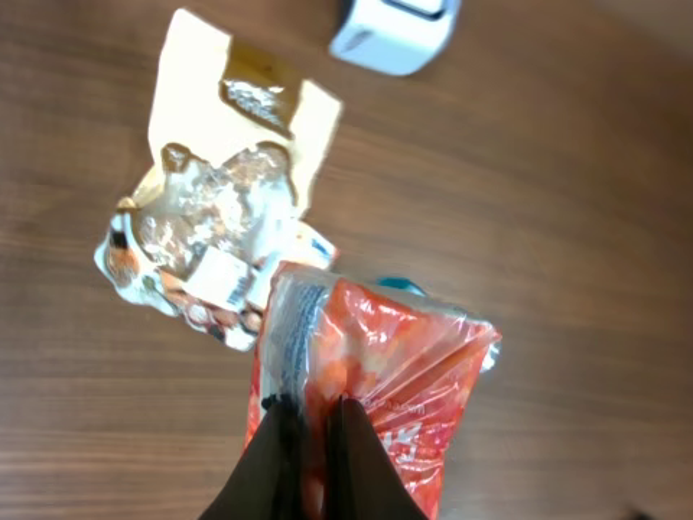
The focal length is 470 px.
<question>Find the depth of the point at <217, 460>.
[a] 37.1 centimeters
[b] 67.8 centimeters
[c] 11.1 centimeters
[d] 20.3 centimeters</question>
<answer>a</answer>
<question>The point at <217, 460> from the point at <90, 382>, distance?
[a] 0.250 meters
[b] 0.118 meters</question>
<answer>b</answer>
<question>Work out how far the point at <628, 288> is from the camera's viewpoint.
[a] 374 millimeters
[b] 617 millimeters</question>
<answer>b</answer>
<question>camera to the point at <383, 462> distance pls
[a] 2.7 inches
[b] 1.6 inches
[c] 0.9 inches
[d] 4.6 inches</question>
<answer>a</answer>
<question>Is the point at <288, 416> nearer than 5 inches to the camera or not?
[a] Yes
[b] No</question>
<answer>a</answer>
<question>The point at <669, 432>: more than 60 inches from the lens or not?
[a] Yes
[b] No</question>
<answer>b</answer>
